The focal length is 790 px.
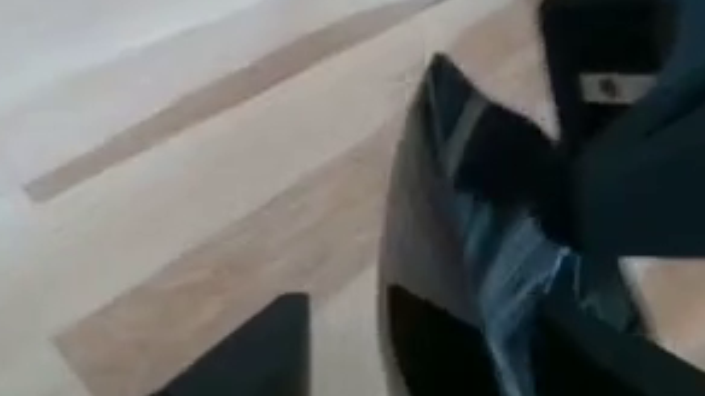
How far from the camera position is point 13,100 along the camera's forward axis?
29.4 centimetres

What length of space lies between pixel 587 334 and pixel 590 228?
2.17 inches

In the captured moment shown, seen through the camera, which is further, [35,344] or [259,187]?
[259,187]

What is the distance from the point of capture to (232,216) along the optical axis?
30.7 cm

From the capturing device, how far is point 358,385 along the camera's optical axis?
0.29 meters

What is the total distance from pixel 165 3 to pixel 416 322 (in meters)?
0.27

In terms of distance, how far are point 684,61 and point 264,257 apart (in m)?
0.18

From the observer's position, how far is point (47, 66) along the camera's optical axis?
0.31 meters

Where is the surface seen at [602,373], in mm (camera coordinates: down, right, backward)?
(18, 26, -83)

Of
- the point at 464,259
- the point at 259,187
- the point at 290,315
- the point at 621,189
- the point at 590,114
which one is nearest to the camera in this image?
the point at 290,315

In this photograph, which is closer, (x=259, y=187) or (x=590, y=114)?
(x=590, y=114)

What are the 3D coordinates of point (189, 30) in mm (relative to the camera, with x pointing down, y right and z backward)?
(-76, -73, -353)

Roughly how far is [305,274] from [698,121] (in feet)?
0.60

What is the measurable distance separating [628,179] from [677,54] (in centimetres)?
3.4

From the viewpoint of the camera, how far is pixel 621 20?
0.732 ft

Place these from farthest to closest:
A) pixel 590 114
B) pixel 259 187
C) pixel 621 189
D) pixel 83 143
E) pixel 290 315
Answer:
pixel 259 187 → pixel 83 143 → pixel 590 114 → pixel 621 189 → pixel 290 315

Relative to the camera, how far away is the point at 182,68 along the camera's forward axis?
13.33 inches

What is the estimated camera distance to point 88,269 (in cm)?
26.9

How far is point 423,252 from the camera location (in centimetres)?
13.2

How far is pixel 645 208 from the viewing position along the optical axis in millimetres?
146

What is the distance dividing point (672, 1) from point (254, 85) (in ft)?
0.69

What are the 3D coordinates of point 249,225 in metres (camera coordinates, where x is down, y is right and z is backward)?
(0.011, -0.040, -0.307)

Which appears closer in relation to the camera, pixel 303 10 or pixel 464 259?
pixel 464 259
